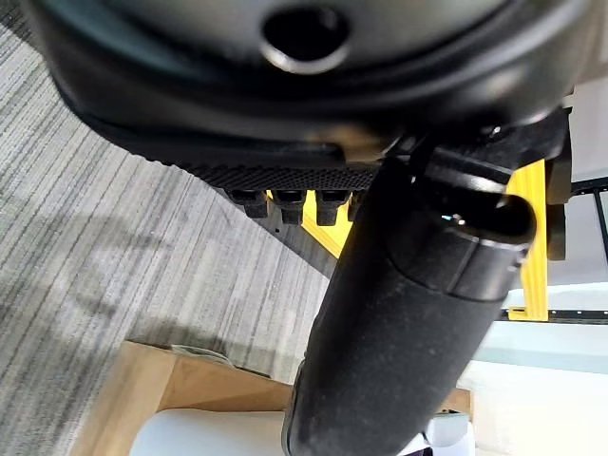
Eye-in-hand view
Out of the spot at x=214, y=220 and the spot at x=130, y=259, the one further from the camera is the spot at x=214, y=220.
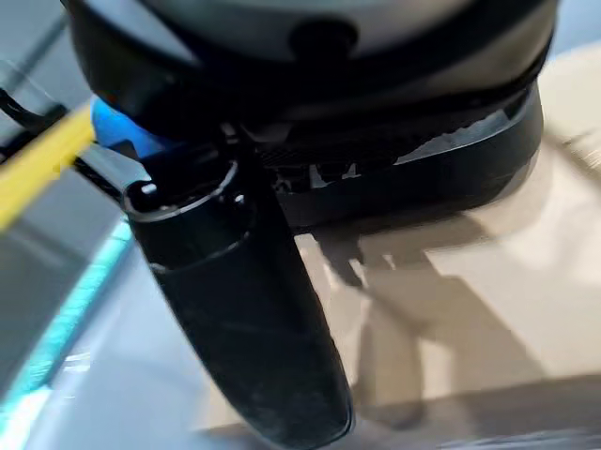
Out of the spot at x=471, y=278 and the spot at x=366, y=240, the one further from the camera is the spot at x=366, y=240.
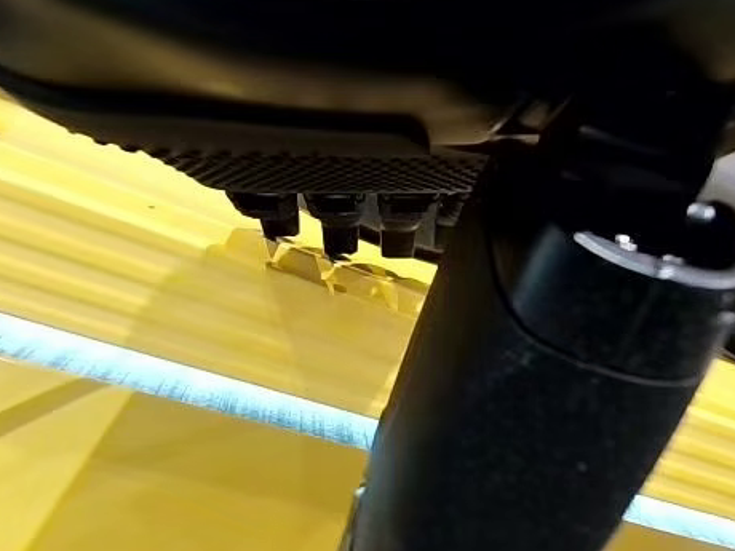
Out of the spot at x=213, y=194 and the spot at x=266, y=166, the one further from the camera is the spot at x=213, y=194.
